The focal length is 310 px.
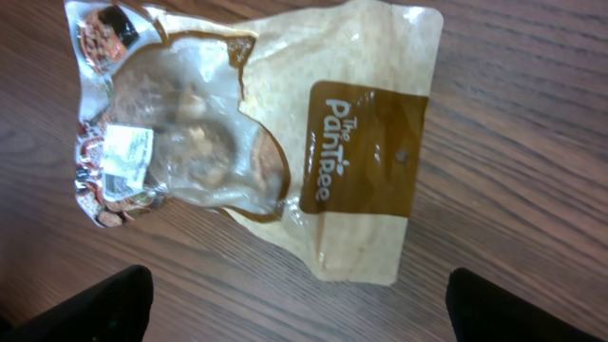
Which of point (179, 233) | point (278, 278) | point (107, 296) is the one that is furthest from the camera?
point (179, 233)

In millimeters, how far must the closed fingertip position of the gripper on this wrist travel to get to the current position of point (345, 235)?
78

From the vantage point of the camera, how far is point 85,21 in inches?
7.49

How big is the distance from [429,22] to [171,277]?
0.812ft

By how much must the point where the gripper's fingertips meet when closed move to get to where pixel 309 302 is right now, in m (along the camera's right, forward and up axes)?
(0.005, 0.113, -0.055)

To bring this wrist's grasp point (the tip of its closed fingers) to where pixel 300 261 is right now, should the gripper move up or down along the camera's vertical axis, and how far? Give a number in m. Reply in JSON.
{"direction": "down", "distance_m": 0.026}

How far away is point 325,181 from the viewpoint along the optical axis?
0.534ft

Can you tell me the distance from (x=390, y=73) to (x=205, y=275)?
7.45 inches

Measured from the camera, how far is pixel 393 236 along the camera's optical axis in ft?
0.570

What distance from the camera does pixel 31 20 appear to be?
0.244m

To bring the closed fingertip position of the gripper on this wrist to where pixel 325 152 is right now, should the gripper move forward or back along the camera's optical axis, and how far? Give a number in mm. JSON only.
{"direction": "forward", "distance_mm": 65}

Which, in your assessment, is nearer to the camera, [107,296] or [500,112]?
[107,296]

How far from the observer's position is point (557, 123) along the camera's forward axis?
0.150 m

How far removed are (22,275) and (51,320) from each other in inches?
13.19

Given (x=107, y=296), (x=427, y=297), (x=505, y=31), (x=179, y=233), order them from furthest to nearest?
(x=179, y=233), (x=427, y=297), (x=505, y=31), (x=107, y=296)

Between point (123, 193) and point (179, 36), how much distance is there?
103 millimetres

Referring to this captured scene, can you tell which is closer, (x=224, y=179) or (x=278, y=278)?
(x=224, y=179)

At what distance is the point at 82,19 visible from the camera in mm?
192

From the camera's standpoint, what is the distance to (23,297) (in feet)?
0.996

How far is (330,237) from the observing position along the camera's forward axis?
0.168 meters

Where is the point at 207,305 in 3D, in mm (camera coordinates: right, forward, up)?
(-72, 234, -104)

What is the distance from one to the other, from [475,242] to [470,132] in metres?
0.061

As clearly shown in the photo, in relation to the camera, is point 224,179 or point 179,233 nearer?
point 224,179

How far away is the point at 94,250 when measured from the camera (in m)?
0.263

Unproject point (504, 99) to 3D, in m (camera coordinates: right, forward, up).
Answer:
(0.103, 0.155, 0.036)

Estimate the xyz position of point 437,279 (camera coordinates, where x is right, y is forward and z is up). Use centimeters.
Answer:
(8.0, 18.0, -6.5)

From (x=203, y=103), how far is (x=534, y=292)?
0.699 ft
